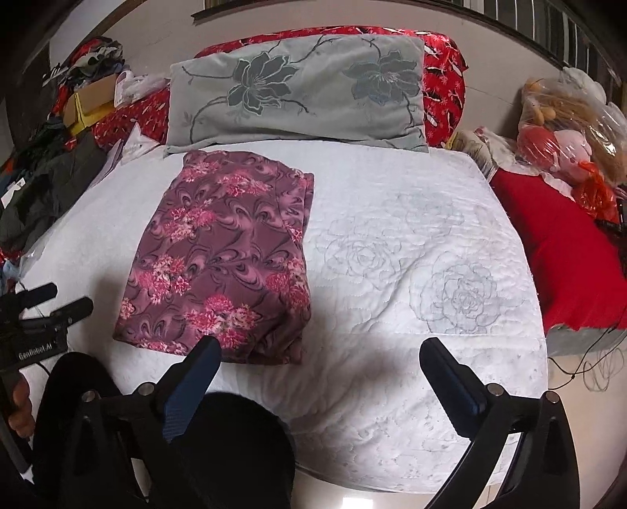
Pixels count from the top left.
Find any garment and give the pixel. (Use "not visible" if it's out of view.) (223, 251)
